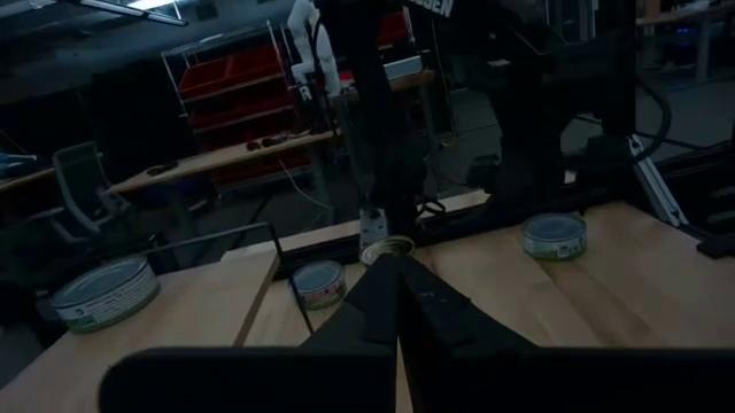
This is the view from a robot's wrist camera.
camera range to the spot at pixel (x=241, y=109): 11.4 ft.
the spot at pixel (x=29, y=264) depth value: 8.6 ft.
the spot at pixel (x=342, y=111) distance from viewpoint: 7.5 ft.
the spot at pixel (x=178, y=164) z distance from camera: 9.9 ft.
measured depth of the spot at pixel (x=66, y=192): 8.9 ft.
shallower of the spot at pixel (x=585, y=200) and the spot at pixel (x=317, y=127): The spot at pixel (x=585, y=200).
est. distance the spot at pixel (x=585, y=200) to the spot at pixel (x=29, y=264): 11.4 ft.
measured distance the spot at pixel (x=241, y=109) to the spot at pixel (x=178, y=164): 2.7 ft.
